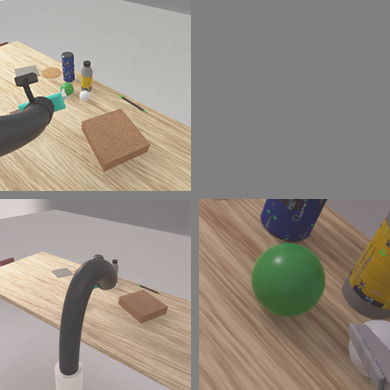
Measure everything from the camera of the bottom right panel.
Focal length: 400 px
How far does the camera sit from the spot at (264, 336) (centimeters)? 30.9
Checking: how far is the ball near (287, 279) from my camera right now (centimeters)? 28.9
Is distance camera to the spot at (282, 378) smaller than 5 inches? No
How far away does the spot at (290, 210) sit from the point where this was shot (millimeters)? 365
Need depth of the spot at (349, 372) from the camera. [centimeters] 31.7
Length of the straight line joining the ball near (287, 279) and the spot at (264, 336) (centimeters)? 5.0
